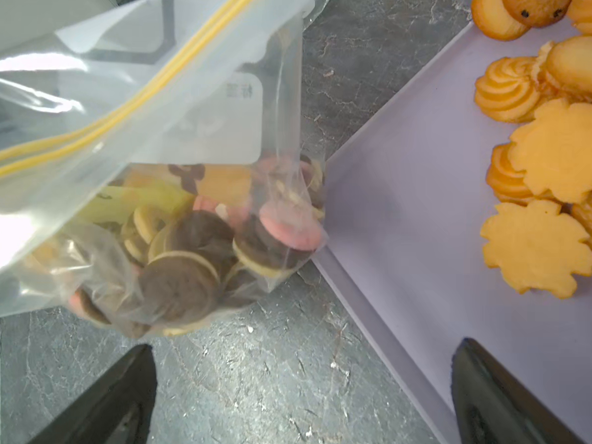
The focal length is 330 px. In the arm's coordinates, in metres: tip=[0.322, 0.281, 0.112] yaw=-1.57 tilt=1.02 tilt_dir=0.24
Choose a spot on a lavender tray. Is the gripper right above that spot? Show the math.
Lavender tray: at (395, 253)
Going straight down, the gripper lands at: (369, 376)
Gap right in the image ≈ 0.023 m
Gap up in the image ≈ 0.059 m
Image right, in the arm's axes = (cos(yaw), sin(yaw)) = (cos(-1.57), sin(-1.57)) = (0.001, -1.000)
Image up, in the arm's axes = (-sin(yaw), cos(yaw)) = (1.000, 0.001)
Move = gap right · image right + gap up · image up = 0.023 · (0.001, -1.000) + 0.059 · (1.000, 0.001) = (0.059, -0.023) m
Goal = tip + move = (0.322, 0.281) + (0.059, -0.023) = (0.381, 0.258) m
Distance to move = √(0.059² + (-0.023)²) = 0.063 m
Lined up (within 0.02 m)? 0.063 ≥ 0.02, so no
